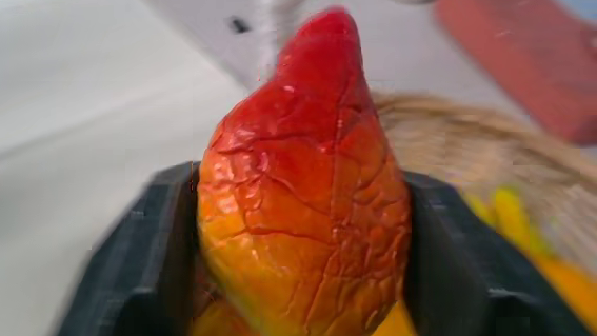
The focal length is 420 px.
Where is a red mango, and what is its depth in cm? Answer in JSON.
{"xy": [301, 195], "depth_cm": 7.1}
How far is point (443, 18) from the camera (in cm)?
47.5
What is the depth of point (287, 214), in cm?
7.0
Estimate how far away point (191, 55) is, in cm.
43.7
